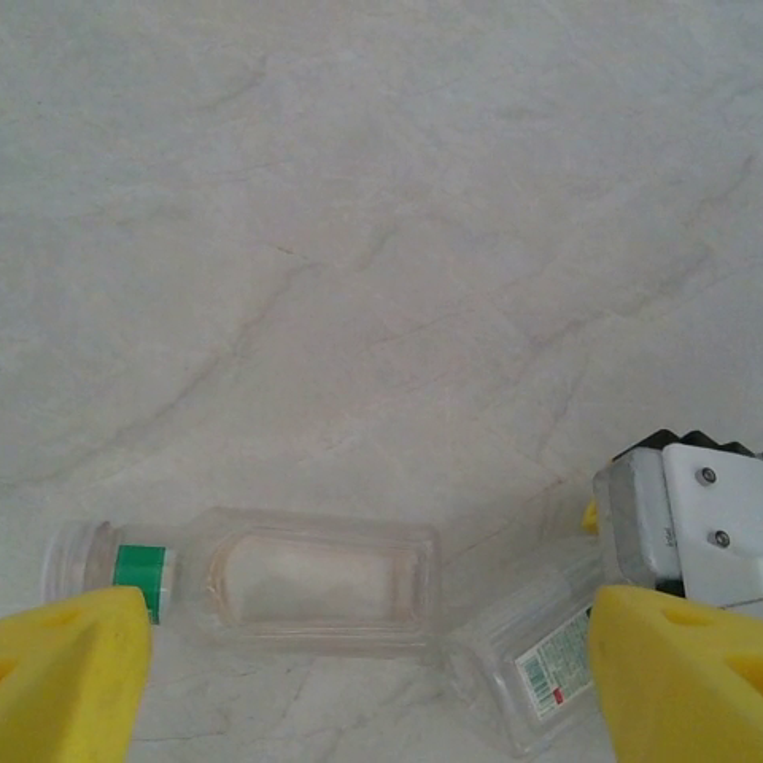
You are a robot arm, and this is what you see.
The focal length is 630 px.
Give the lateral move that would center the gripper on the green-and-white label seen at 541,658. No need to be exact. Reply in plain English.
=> Centering the tool tip on the green-and-white label seen at 541,658 calls for a sideways translation of 3in to the right.
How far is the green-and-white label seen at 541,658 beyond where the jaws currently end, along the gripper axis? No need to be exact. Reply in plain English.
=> To be level with the green-and-white label seen at 541,658, the gripper must still advance 4in.
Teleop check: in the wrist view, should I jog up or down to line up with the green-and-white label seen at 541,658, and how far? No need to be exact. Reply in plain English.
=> According to the wrist camera, the green-and-white label seen at 541,658 sits relative to the claw's center line at 5in down.
